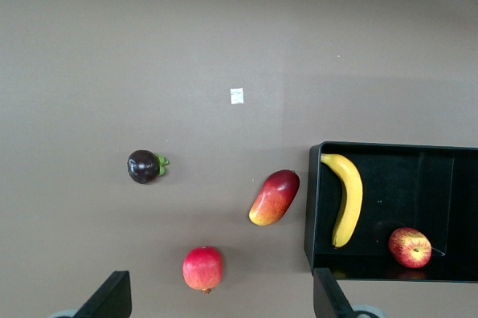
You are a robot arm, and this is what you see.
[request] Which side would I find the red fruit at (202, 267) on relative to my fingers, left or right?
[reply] left
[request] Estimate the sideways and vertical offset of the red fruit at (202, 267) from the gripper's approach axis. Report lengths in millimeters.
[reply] 64 left, 169 down
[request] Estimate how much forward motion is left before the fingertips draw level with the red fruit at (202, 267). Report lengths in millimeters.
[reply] 385
